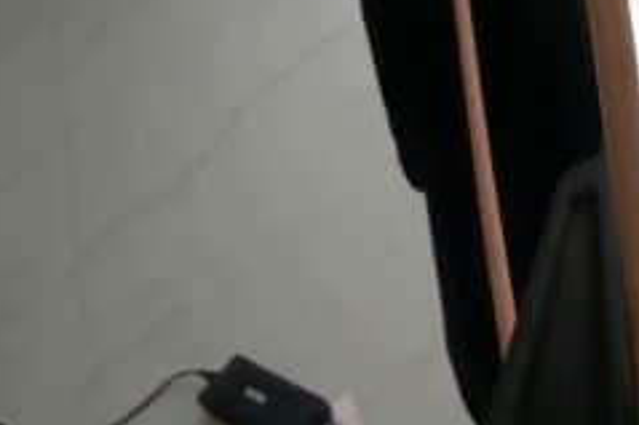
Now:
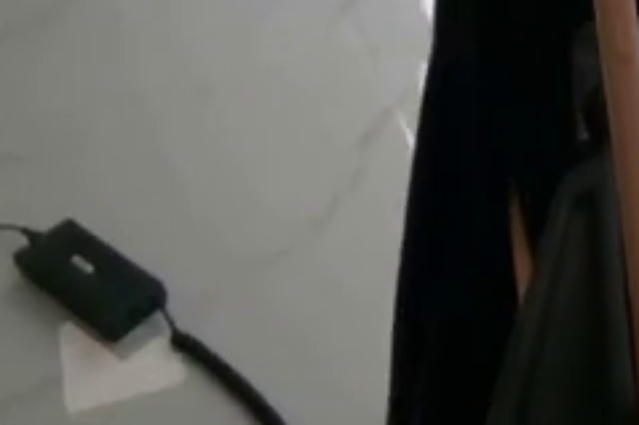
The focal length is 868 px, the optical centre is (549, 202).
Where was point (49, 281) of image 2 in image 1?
[230, 416]
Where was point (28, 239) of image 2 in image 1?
[206, 380]
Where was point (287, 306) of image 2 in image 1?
[439, 399]
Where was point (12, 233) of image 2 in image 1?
[192, 377]
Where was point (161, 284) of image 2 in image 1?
[324, 400]
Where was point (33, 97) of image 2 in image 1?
[191, 249]
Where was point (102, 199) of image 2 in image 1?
[263, 330]
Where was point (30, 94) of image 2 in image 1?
[188, 247]
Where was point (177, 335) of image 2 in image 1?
out of view
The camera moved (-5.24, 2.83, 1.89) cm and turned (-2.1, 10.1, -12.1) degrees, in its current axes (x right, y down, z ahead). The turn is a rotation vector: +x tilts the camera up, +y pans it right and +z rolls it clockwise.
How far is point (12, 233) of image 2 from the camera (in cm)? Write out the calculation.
Match in image 1: (192, 377)
Lens distortion: too large to triangulate
Depth by eye ≈ 98.6 cm
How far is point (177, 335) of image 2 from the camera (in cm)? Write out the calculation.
Match in image 1: out of view, so can't triangulate
Depth by eye ≈ 91.0 cm
